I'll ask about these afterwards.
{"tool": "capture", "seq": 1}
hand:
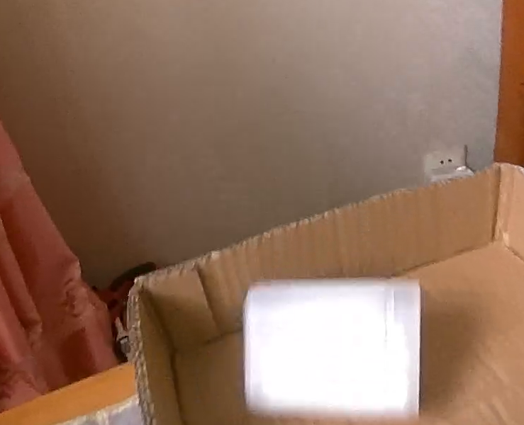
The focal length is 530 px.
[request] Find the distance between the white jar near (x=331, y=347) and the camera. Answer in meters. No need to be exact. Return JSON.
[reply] {"value_m": 0.25}
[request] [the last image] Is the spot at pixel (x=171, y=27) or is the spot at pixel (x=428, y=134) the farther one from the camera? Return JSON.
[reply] {"value": "spot at pixel (x=428, y=134)"}
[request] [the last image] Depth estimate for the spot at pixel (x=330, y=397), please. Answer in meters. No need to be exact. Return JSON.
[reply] {"value_m": 0.24}
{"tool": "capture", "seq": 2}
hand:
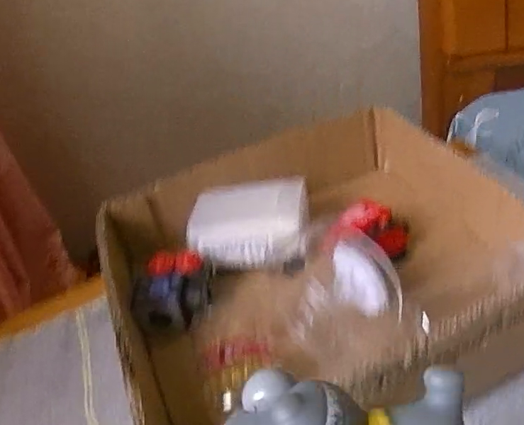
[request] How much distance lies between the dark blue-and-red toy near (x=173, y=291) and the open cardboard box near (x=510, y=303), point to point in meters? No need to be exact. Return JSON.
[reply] {"value_m": 0.21}
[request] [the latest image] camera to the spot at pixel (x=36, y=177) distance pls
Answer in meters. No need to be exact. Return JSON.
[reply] {"value_m": 0.88}
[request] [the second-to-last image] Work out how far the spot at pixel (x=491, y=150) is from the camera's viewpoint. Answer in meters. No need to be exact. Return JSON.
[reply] {"value_m": 0.91}
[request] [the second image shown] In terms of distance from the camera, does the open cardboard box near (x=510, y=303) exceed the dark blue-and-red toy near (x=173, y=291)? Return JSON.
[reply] {"value": false}
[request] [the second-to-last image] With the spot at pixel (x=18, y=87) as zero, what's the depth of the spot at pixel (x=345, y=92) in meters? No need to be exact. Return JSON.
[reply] {"value_m": 0.12}
